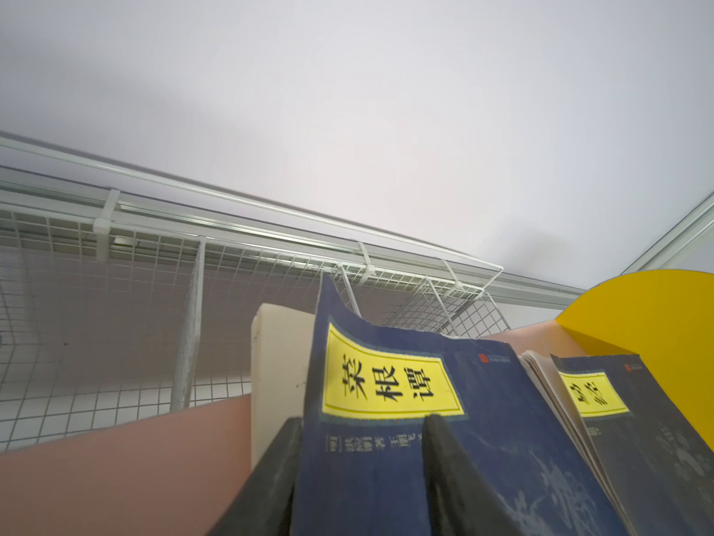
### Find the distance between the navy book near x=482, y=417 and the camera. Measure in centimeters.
14.4 centimeters

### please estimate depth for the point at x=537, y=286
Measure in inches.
18.9 inches

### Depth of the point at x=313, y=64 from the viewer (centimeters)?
19.6 centimeters

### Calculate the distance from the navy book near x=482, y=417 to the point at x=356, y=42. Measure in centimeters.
22.2 centimeters

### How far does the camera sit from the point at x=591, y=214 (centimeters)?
41.7 centimeters

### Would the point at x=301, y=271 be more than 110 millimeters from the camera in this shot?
yes

